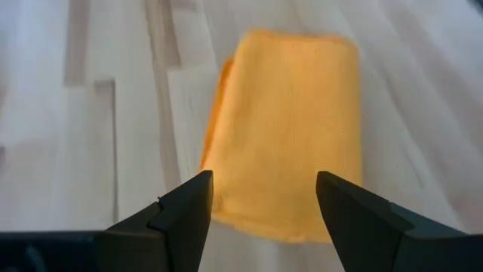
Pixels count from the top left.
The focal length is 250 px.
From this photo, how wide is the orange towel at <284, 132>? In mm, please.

104 millimeters

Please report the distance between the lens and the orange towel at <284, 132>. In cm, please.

15 centimeters

